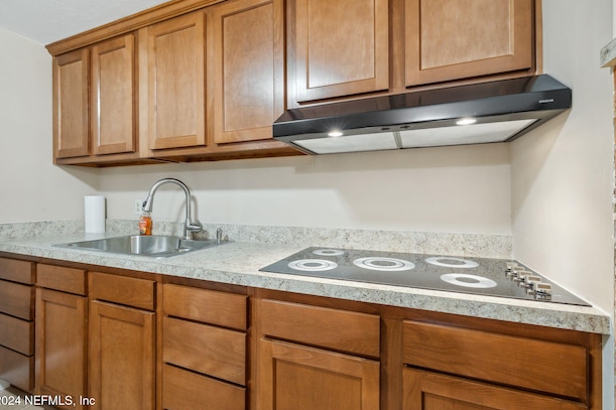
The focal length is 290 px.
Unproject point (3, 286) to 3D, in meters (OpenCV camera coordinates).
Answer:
(-1.85, 0.50, 1.75)

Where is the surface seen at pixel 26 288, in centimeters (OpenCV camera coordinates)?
(-159, 47, 163)

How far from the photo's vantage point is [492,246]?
1.35m

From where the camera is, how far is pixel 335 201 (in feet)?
5.33

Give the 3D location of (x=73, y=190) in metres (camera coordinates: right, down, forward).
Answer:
(-1.80, -0.11, 2.21)

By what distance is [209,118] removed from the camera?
5.10 feet

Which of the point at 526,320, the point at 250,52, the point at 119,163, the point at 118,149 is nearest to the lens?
the point at 526,320

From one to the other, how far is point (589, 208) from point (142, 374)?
1733mm

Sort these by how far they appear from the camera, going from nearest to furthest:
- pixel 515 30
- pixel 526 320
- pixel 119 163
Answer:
pixel 526 320
pixel 515 30
pixel 119 163

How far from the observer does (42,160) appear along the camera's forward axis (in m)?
2.04

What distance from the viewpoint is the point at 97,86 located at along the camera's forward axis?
6.14 feet

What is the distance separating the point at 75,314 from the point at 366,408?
1.48m

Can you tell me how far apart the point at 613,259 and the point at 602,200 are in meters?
0.14

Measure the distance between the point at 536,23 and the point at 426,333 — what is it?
1107mm

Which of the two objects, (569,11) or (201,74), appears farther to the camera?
(201,74)

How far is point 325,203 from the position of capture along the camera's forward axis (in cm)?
165

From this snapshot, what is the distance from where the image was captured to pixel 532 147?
1083 millimetres

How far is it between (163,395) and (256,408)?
468 millimetres

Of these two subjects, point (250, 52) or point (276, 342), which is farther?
point (250, 52)

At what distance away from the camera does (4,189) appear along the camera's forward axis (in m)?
1.86

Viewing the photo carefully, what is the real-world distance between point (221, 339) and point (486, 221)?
1282 mm

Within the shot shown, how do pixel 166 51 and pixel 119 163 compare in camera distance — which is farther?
pixel 119 163

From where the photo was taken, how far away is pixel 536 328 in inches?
30.0
